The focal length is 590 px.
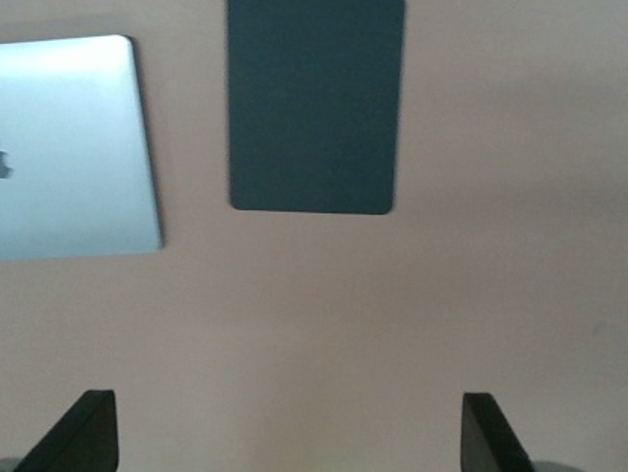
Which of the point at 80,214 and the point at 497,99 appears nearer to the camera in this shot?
the point at 497,99

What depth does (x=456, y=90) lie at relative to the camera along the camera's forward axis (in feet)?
1.774

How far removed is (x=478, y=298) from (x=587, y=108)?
217 millimetres

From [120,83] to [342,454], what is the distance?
464 millimetres

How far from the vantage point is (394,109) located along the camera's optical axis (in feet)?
1.795

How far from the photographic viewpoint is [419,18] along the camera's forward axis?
1.710ft

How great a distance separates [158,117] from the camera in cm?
55.9

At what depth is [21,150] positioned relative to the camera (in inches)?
22.34

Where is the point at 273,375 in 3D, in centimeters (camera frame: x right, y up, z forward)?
(-4.4, -15.1, 64.8)

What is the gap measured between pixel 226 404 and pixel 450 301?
0.271 meters

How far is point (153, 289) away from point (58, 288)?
0.101 meters

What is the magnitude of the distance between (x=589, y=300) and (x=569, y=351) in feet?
0.201

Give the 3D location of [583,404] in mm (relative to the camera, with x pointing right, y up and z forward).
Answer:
(296, -185, 647)

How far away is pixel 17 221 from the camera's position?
59.4 cm

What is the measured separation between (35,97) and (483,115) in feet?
1.392

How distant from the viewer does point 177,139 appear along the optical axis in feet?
1.857

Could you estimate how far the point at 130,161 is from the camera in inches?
22.27

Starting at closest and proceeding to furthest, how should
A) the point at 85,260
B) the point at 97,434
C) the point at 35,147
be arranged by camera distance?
the point at 97,434
the point at 35,147
the point at 85,260

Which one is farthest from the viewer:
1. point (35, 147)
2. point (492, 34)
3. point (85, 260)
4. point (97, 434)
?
point (85, 260)

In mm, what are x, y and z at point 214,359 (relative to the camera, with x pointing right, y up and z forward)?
(-107, -132, 644)

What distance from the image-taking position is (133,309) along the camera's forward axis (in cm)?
62.8

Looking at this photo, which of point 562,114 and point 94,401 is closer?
point 94,401

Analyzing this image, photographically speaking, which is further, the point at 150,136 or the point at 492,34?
the point at 150,136
